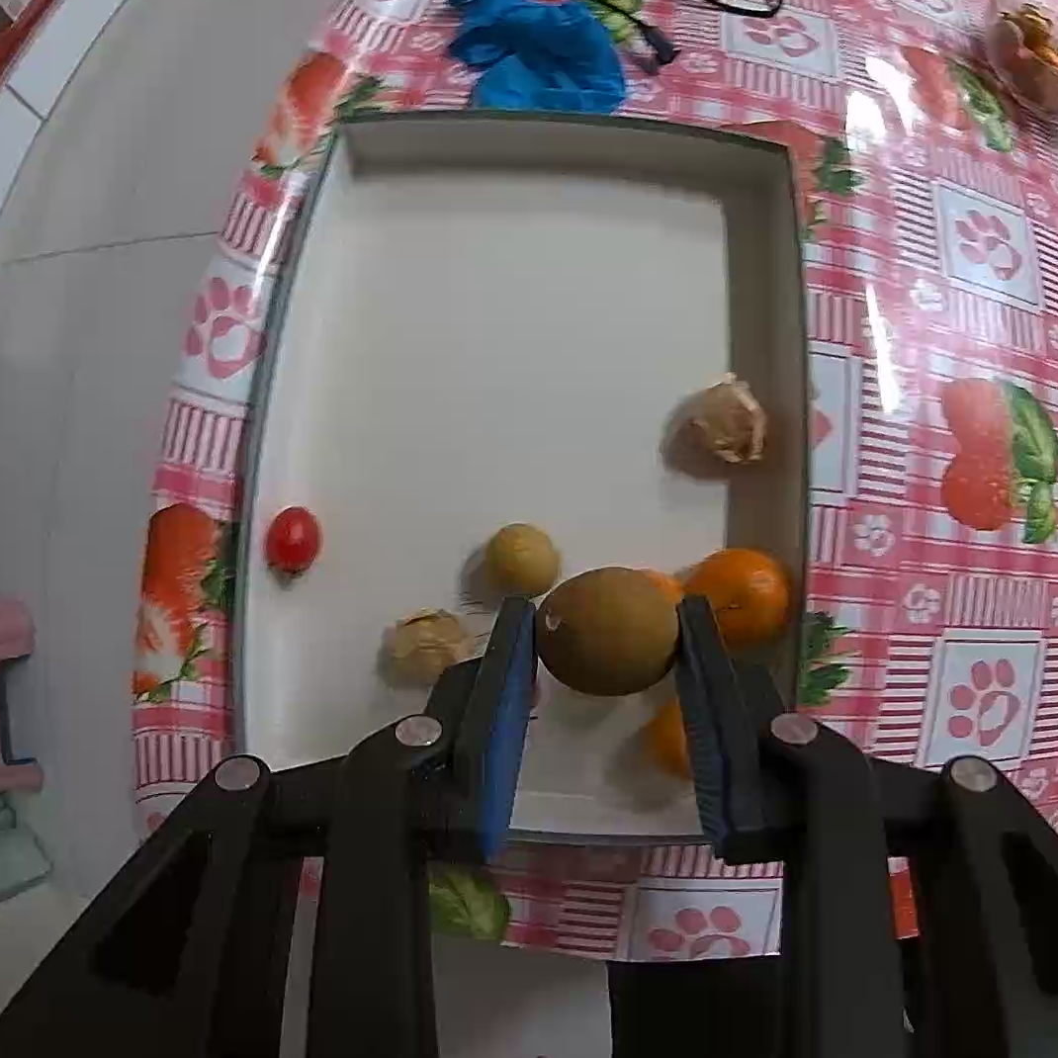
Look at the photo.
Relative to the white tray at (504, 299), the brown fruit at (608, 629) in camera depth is closer.
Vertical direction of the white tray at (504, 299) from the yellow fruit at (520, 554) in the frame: up
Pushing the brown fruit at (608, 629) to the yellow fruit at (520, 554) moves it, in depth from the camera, farther
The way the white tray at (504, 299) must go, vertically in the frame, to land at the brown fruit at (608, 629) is down.
